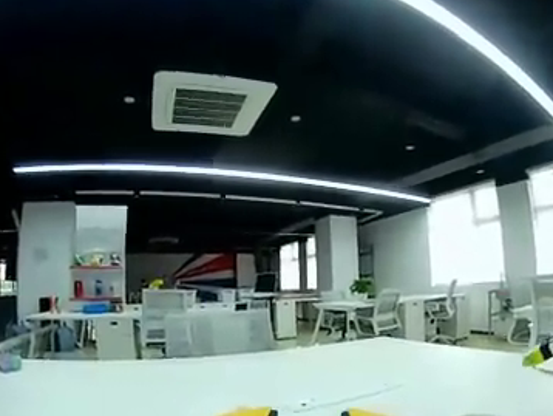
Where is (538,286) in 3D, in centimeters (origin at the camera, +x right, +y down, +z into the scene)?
(157.4, 40.4, 145.8)

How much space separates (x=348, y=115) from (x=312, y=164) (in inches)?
50.10

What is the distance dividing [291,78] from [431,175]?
2.978m

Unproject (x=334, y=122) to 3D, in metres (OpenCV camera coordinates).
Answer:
(0.583, -0.893, 3.279)

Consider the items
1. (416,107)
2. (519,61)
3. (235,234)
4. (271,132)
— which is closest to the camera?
(519,61)

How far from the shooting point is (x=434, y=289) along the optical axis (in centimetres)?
538.9

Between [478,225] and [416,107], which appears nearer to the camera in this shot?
[416,107]

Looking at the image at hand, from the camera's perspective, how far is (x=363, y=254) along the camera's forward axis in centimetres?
653.1

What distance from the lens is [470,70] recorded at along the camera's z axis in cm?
223.9

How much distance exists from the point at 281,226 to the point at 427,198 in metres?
2.772

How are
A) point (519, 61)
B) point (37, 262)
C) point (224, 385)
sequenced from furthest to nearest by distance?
1. point (37, 262)
2. point (519, 61)
3. point (224, 385)

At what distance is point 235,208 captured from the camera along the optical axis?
19.121ft

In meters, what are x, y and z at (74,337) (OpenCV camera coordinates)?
(-3.136, 1.810, 4.003)

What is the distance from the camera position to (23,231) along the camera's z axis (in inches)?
168.02

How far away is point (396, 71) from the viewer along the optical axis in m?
2.412

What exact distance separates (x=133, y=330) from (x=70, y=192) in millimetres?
3128

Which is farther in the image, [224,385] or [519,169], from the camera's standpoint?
[519,169]

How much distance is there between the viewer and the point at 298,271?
592.4 cm

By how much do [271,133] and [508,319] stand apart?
4.228 metres

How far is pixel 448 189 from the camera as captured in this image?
5.285m

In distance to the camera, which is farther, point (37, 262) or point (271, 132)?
point (37, 262)

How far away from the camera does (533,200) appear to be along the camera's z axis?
372.4 centimetres

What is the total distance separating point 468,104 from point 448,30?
1.247m
